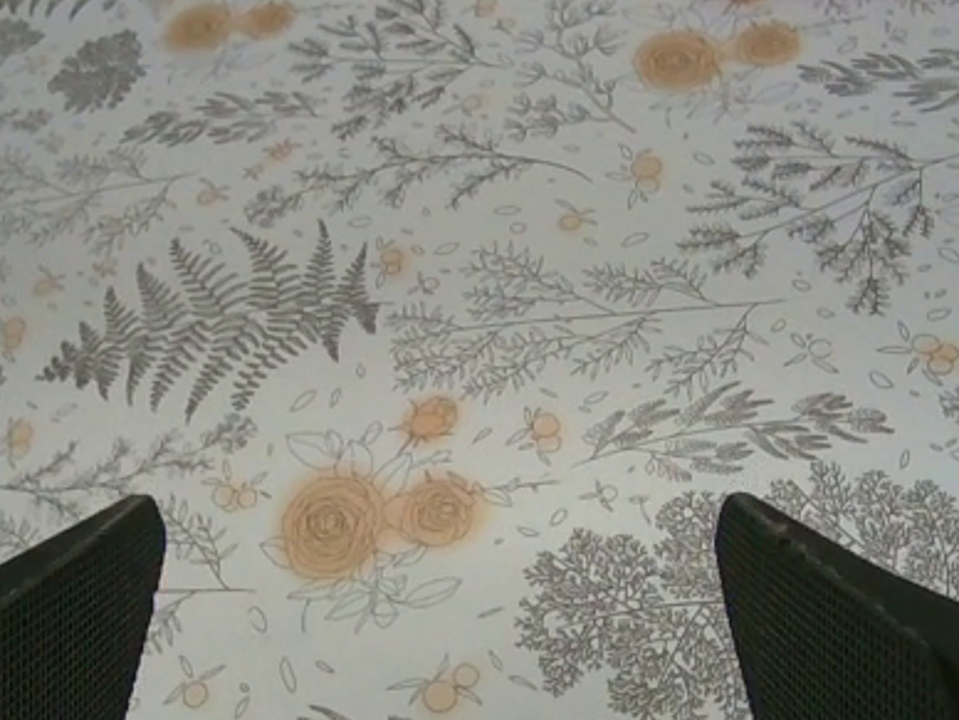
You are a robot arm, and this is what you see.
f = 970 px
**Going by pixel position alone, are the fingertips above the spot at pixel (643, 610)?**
yes

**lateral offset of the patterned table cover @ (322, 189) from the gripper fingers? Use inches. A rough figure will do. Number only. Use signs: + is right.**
-2

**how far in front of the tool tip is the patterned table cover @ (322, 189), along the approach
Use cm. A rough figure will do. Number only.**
28

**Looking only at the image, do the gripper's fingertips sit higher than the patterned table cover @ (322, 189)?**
no

